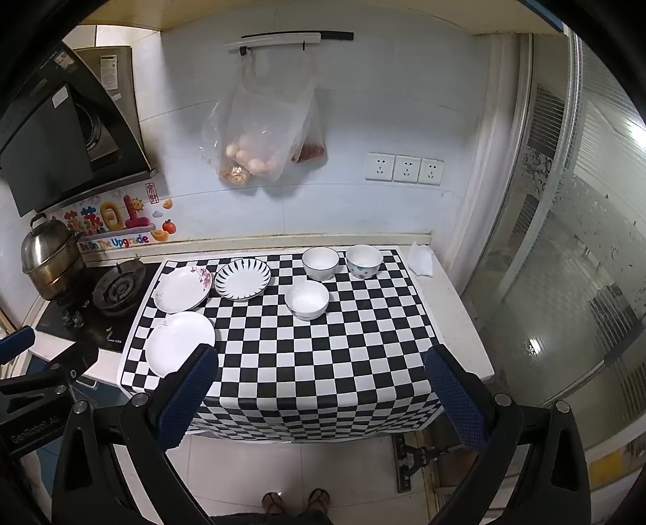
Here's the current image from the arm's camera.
To get to the spot where the pink-flowered plate seen at (183,290) is, the dotted bowl seen at (363,261) should go, by the camera's axes, 56.1 cm left, 8.7 cm down and 4.5 cm back.
Horizontal move in the image needed to bring the white bowl seen at (307,300) to the plain white plate seen at (180,342): left.
Horizontal move in the image needed to bring the plain white plate seen at (180,342) to the blue-rimmed bowl seen at (320,263): right.
For the blue-striped plate seen at (242,280) to get to the dotted bowl seen at (363,261), it must be dragged across the image to the right.
To sit at the horizontal centre of the frame, the crumpled tissue should move left.
